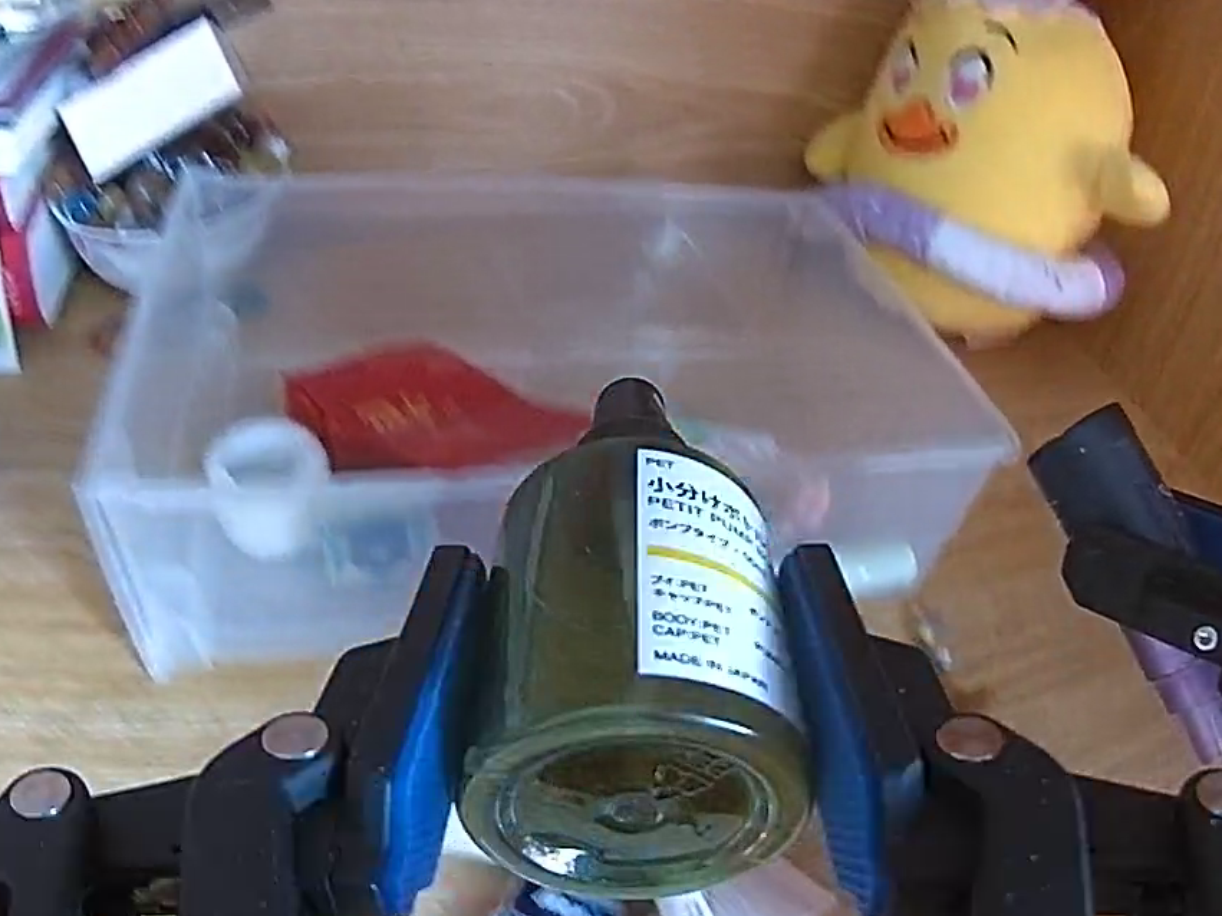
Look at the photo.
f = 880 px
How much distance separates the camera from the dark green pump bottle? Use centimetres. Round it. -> Around 9 cm
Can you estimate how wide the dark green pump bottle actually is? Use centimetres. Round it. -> Around 4 cm
